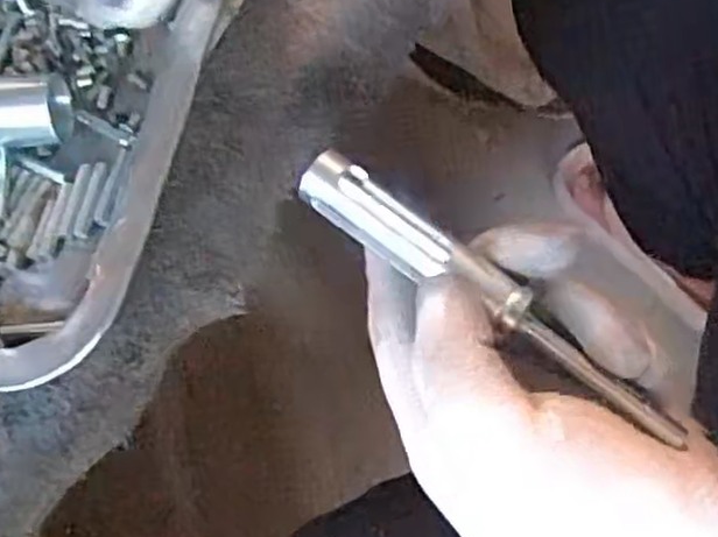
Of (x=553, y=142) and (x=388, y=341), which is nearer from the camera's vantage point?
(x=388, y=341)

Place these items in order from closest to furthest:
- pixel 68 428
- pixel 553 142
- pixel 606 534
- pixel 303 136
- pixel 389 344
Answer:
pixel 606 534 → pixel 389 344 → pixel 68 428 → pixel 303 136 → pixel 553 142

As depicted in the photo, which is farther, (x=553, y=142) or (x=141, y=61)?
(x=553, y=142)

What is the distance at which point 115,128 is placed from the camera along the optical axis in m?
0.295

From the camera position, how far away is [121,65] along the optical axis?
30.6 centimetres

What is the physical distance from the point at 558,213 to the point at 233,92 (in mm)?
651

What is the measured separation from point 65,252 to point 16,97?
0.177ft

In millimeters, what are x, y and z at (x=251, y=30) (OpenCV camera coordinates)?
(-39, -85, 306)

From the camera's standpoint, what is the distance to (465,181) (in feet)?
2.975

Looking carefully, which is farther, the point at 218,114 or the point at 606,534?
the point at 218,114

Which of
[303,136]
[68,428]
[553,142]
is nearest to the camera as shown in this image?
[68,428]

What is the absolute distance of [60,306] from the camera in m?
0.278

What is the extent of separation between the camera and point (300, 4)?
0.310 meters

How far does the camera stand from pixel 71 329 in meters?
0.241

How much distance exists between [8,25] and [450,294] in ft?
0.684

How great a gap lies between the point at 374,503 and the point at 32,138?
0.929 ft

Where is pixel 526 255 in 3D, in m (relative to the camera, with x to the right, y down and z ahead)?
(0.047, -0.004, 0.232)

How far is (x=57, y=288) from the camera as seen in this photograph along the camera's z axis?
0.911 ft

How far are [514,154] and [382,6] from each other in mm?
607

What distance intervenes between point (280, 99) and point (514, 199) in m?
0.634

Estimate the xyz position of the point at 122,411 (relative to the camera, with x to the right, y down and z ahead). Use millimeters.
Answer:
(-85, 52, 301)

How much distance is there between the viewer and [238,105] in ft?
0.982

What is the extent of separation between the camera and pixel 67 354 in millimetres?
240
